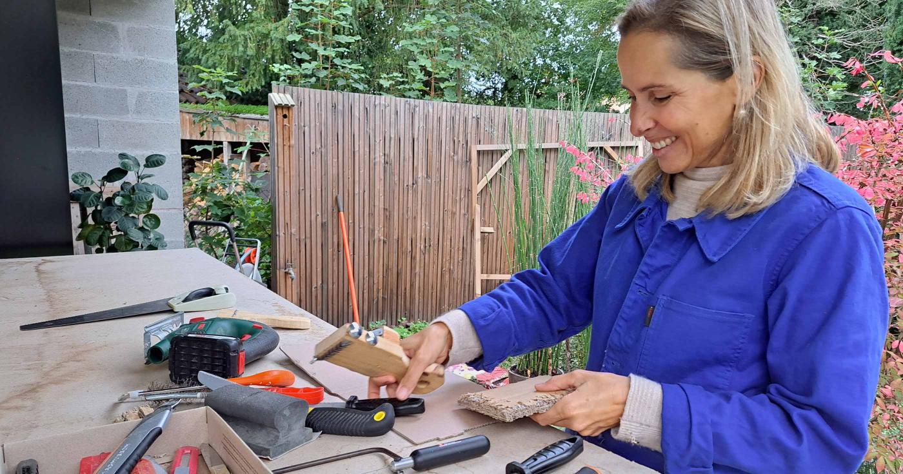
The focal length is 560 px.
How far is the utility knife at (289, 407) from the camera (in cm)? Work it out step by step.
Opposite edges: (207, 394), (392, 428)
Actual size across the view ≈ 31.7 cm
Apparent size = √((392 − 207)² + (428 − 394)²) = 188 px
Distance from the camera = focal length × actual size / apparent size = 560 × 31.7 / 188 = 94.4 cm
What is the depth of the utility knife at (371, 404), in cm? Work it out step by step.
Opposite edges: (317, 404), (425, 408)
Actual size across the view ≈ 19.8 cm
Apparent size = √((425 − 317)² + (408 − 404)²) = 108 px
Distance from the camera = focal length × actual size / apparent size = 560 × 19.8 / 108 = 102.7 cm
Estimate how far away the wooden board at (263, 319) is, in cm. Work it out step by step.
Opposite edges: (216, 315), (311, 324)
Actual size across the view ≈ 27.2 cm
Apparent size = √((311 − 216)² + (324 − 315)²) = 95 px
Distance from the camera = focal length × actual size / apparent size = 560 × 27.2 / 95 = 160.3 cm
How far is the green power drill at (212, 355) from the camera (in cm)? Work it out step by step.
Opposite edges: (144, 359), (279, 338)
Actual size across the view ≈ 29.1 cm
Apparent size = √((279 − 144)² + (359 − 338)²) = 137 px
Distance from the camera = focal length × actual size / apparent size = 560 × 29.1 / 137 = 118.9 cm
